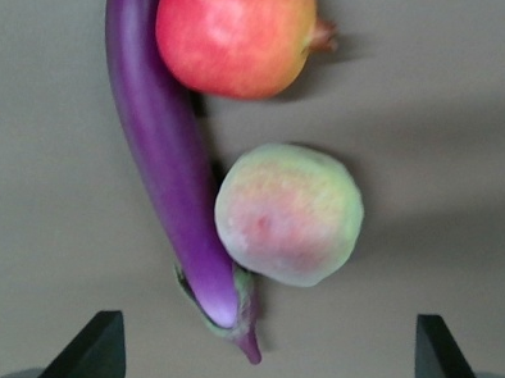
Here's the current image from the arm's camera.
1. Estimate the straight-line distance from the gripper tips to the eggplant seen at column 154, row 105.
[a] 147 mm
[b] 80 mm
a
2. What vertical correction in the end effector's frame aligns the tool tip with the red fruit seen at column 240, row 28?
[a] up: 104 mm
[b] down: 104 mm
a
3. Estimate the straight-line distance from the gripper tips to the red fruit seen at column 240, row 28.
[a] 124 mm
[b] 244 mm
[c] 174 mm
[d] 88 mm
a
